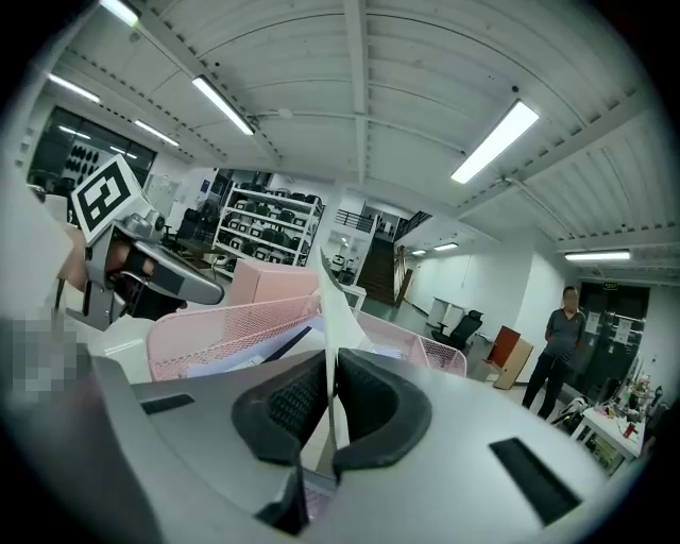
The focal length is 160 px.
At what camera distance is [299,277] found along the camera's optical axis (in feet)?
0.954

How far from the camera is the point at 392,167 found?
7.654 ft

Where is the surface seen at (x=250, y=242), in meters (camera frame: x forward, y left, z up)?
(3.035, 1.806, 0.552)

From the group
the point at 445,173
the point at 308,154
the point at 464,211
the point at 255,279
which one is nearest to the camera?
the point at 255,279

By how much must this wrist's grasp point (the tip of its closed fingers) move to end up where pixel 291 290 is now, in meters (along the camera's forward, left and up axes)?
(0.174, 0.077, 0.015)

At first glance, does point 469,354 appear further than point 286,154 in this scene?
No

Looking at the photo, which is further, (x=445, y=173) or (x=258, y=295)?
(x=445, y=173)

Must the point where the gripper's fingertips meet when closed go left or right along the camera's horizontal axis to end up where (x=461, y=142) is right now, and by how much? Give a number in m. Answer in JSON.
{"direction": "right", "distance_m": 1.424}

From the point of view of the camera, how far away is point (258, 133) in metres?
2.206

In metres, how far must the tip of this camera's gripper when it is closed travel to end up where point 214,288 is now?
0.146

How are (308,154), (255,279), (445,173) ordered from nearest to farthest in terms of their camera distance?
(255,279) → (445,173) → (308,154)

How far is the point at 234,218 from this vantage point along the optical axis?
3.174 meters

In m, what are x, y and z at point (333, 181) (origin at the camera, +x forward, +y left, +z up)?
(3.117, 0.109, 1.856)

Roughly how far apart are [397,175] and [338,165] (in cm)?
116.1

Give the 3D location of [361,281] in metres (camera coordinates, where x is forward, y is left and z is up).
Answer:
(5.101, -0.752, -0.365)

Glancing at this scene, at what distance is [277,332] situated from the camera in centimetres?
23.9

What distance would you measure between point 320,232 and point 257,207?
1420 millimetres

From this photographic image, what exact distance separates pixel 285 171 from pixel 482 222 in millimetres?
4379

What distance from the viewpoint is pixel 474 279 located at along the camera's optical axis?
3.056 metres

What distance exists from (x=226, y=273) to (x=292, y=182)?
4424 mm

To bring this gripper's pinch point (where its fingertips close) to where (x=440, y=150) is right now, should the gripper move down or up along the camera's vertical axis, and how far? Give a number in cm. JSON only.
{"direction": "up", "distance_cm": 157.2}

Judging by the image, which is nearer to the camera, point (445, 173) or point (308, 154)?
point (445, 173)

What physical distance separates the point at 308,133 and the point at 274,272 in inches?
113.33

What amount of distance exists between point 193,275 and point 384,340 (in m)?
0.324

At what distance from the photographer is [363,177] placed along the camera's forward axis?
2.736 m

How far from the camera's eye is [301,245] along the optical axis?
2625 millimetres

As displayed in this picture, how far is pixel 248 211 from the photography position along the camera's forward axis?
117.63 inches
